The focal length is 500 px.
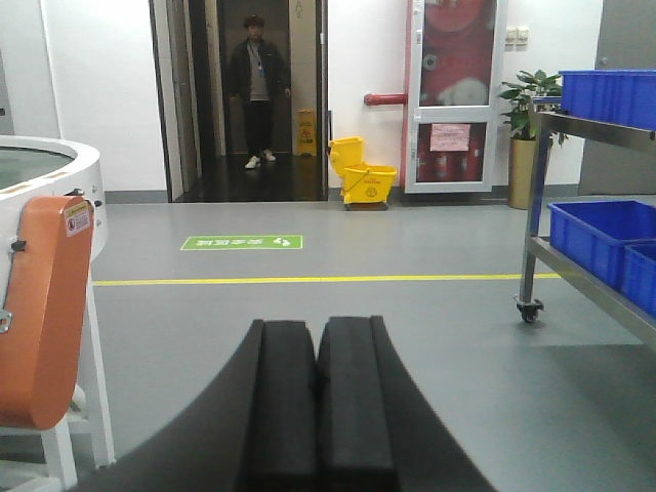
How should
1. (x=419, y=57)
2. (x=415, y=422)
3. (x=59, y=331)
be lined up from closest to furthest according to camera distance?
(x=415, y=422) < (x=59, y=331) < (x=419, y=57)

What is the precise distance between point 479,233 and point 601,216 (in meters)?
1.417

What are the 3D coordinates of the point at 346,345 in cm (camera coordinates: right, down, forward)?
(0.5, 2.4, 9.9)

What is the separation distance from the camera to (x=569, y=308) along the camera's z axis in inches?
90.88

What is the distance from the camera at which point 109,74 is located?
3.870m

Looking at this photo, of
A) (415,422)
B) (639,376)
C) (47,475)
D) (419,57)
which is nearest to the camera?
(415,422)

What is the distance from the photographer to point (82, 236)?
1046 mm

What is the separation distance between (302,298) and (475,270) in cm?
98.1

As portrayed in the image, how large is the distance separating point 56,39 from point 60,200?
3387 millimetres

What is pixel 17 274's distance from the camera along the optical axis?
3.136 ft

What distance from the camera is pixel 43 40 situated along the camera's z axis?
147.95 inches

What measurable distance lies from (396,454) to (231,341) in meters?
2.052

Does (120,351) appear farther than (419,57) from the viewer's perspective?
No

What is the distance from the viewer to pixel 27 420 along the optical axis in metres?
0.918

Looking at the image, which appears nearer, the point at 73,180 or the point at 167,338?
the point at 73,180

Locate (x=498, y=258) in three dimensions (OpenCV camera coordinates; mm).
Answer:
(1009, 198, 2909)

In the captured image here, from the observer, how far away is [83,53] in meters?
3.814

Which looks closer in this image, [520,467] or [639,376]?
[520,467]

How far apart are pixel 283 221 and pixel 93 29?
6.576ft

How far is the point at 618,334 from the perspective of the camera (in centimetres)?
207.3

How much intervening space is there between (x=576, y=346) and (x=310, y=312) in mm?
1076

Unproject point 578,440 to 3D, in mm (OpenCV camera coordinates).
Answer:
(744, 626, 1492)

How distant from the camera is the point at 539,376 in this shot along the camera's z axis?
5.904 feet
